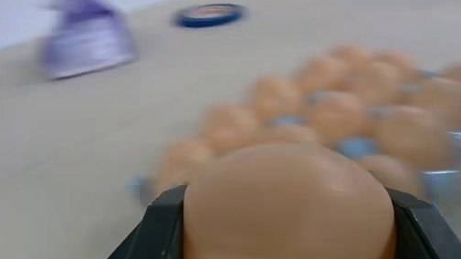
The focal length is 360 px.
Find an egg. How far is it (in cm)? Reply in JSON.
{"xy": [289, 243], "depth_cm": 7.2}
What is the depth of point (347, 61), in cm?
28.8
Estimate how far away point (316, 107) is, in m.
0.224
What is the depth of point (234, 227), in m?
0.074
